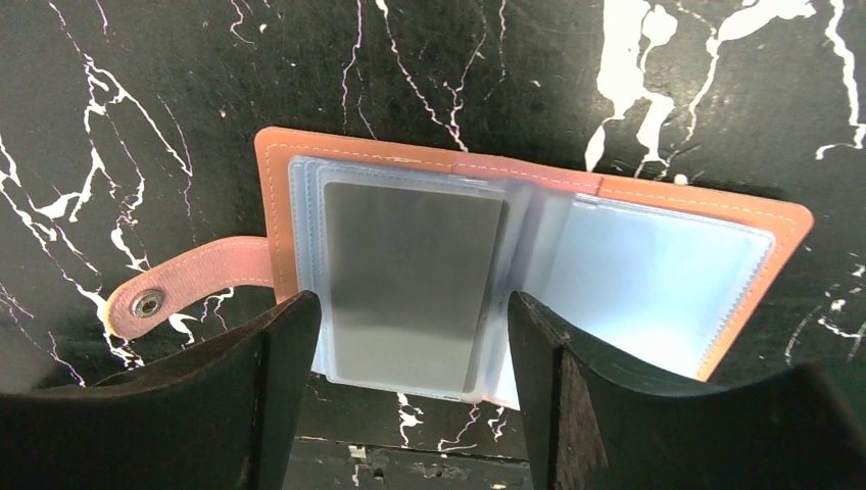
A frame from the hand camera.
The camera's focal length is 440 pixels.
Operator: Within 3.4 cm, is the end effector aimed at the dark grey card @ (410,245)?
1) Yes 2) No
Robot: 1)
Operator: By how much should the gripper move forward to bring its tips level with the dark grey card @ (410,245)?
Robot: 0.4 in
